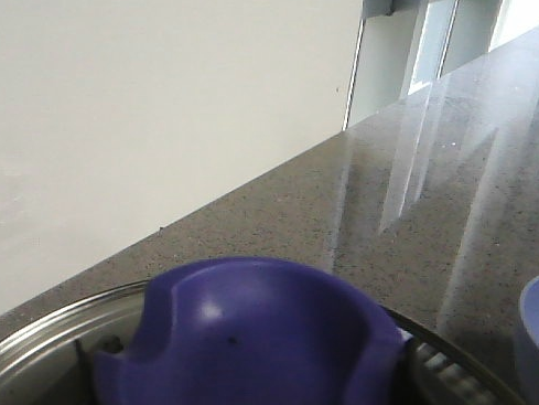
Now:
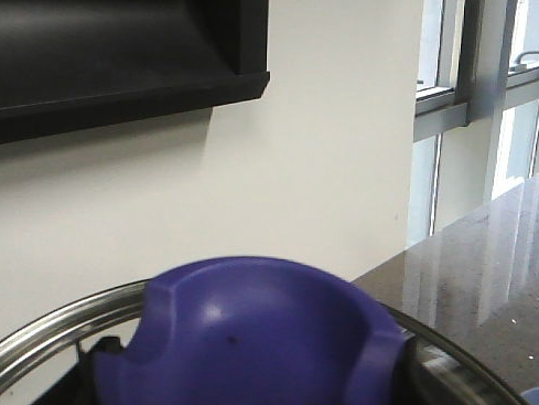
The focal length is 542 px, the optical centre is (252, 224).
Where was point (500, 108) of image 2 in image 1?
[426, 0]
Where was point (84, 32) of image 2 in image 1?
out of view
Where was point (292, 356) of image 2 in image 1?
moved
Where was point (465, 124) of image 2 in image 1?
[389, 12]
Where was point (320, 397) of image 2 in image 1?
on the gripper
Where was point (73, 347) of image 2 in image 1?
on the gripper
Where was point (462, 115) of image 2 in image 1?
[387, 1]
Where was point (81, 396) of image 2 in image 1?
on the gripper
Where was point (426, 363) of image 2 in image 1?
on the gripper
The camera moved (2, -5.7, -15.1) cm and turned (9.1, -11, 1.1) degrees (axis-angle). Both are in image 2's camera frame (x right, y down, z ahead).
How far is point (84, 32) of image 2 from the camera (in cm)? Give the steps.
In image 1: out of view, so can't triangulate
Estimated depth ~ 37.7 cm
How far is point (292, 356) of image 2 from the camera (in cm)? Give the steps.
In image 1: it moved, so can't triangulate
Estimated depth ~ 11.0 cm
